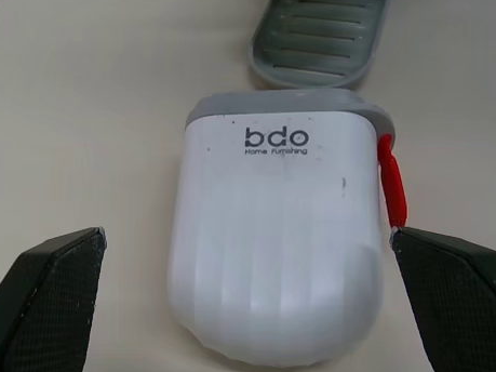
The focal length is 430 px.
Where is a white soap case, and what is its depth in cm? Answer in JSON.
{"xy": [275, 278], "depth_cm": 11.1}
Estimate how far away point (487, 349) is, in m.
0.067
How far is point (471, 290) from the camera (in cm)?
7.1
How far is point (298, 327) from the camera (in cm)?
10.6
